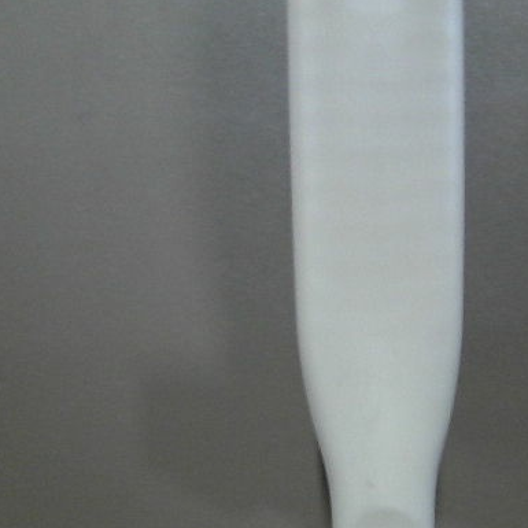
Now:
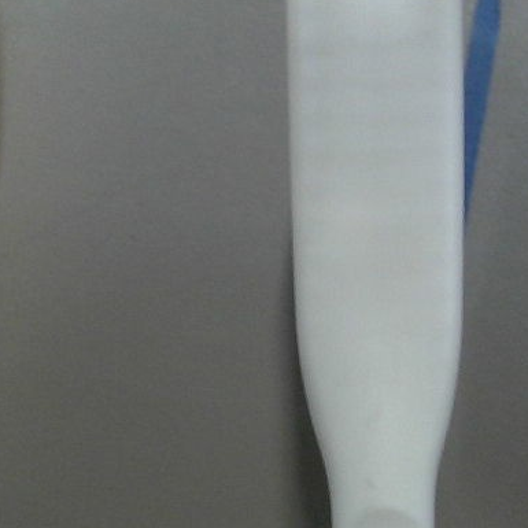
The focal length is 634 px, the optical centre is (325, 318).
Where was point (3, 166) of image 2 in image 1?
out of view
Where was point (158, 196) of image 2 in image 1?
out of view
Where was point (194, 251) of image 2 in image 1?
out of view
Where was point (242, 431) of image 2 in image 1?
out of view
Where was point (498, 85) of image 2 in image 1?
out of view
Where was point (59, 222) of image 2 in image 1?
out of view
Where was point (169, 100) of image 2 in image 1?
out of view
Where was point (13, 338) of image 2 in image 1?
out of view
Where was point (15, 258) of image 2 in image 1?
out of view
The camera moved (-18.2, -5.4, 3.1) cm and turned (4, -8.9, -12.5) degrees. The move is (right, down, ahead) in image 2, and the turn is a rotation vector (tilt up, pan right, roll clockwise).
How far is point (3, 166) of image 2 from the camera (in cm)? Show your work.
Match in image 1: out of view, so can't triangulate
Depth by eye ~ 27.9 cm
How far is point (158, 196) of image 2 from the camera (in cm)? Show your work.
Match in image 1: out of view, so can't triangulate
Depth by eye ~ 25.9 cm
